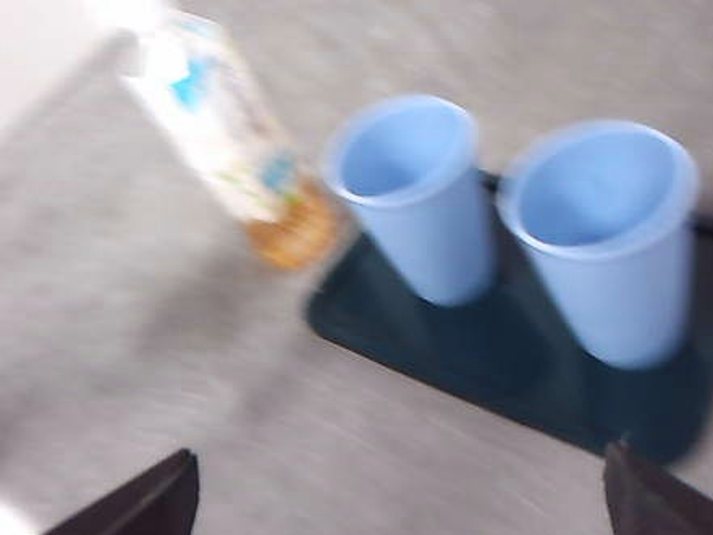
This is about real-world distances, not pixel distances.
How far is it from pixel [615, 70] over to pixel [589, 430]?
Roughly 297 mm in a straight line.

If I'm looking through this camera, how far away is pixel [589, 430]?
It's 363 mm away.

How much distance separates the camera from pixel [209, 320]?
Pixel [209, 320] sits about 532 mm away.

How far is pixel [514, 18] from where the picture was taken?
Estimated at 626 mm.

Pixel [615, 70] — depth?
Approximately 537 mm.

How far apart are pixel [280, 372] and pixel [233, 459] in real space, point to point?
Roughly 63 mm in a straight line.

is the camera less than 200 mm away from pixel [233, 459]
Nope

